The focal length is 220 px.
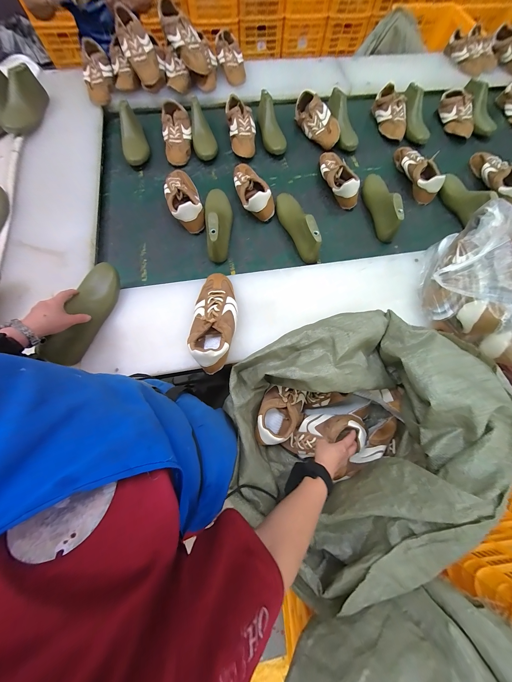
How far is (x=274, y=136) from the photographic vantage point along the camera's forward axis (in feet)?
2.57

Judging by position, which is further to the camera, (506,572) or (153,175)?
(153,175)

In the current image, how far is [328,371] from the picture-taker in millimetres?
442

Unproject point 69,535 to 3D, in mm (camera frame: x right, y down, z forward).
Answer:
(-115, 120, 134)

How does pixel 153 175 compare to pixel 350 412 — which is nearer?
pixel 350 412

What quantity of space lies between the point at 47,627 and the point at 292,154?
3.880ft

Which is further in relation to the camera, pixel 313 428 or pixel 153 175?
pixel 153 175

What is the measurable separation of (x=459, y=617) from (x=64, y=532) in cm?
65.5

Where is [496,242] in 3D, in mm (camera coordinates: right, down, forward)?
(497, -204, 450)

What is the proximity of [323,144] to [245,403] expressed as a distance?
39.47 inches

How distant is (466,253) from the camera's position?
0.49 metres

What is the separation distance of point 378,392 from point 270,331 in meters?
0.32

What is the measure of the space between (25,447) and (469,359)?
606 millimetres

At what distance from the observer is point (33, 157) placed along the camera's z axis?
0.70 metres

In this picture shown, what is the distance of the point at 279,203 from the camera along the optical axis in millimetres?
701

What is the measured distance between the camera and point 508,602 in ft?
1.53

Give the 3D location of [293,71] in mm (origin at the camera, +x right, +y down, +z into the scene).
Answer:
(162, -1151, 929)

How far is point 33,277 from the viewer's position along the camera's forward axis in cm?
56.1

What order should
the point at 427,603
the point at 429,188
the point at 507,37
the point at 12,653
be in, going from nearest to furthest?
the point at 12,653
the point at 427,603
the point at 429,188
the point at 507,37

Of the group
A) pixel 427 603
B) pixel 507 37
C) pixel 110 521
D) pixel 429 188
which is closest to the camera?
pixel 110 521

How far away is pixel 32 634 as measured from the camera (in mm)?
101

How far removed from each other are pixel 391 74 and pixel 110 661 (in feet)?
5.91

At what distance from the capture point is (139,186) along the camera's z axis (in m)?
0.75
